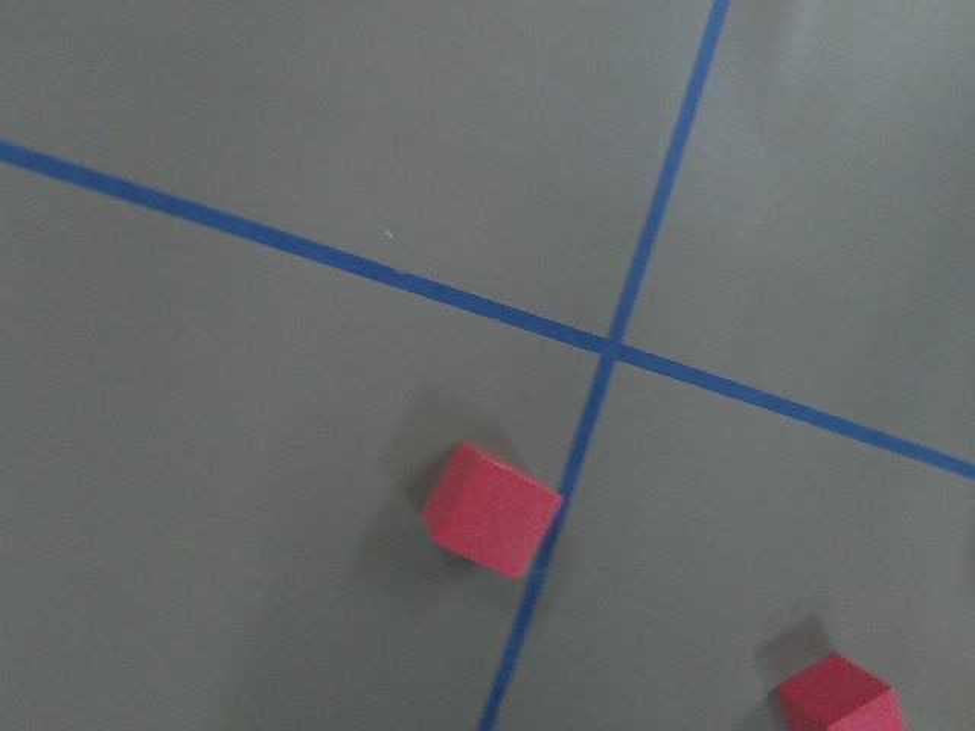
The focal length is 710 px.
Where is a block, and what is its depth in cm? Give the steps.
Pixel: (489, 510)
Edges: (436, 485), (542, 538)
Apparent span = sqrt((542 - 436)**2 + (538 - 485)**2) = 119 px
Actual span ~ 6.5 cm
Depth = focal length * actual span / apparent span = 710 * 6.5 / 119 = 38.8 cm
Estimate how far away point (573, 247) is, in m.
0.41
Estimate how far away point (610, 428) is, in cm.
41.9
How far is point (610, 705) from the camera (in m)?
0.43
